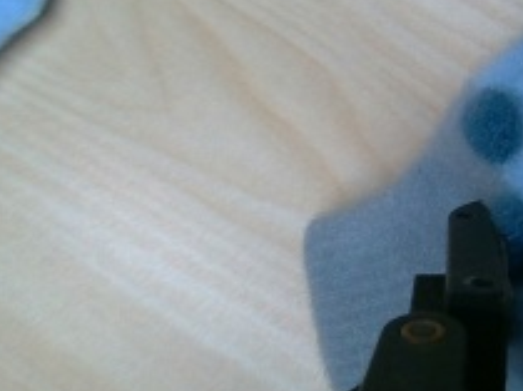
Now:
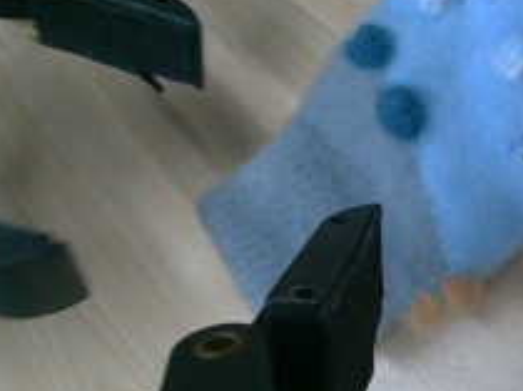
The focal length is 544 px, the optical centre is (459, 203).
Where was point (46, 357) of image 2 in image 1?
out of view
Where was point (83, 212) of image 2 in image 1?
out of view
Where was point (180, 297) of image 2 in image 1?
out of view
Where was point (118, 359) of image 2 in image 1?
out of view
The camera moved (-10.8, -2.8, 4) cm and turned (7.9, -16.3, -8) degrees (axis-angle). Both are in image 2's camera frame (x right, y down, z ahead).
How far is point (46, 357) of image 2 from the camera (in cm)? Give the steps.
Match in image 1: out of view, so can't triangulate
Estimated depth ≈ 19.4 cm
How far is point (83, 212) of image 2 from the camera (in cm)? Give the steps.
Match in image 1: out of view, so can't triangulate
Estimated depth ≈ 20.1 cm
